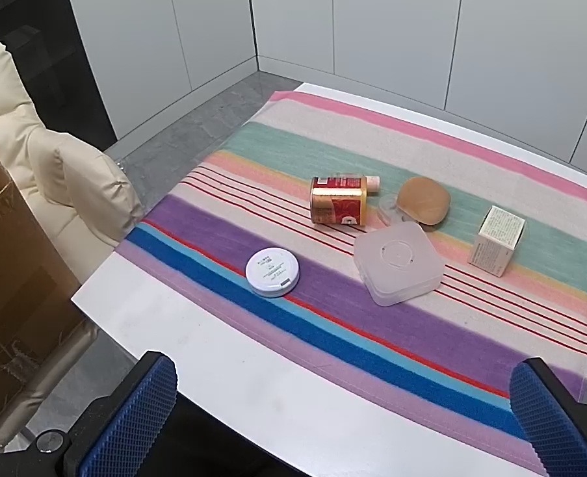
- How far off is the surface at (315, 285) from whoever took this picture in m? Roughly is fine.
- approx. 0.42 meters
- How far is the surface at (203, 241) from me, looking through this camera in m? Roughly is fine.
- approx. 0.47 meters
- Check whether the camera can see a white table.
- yes
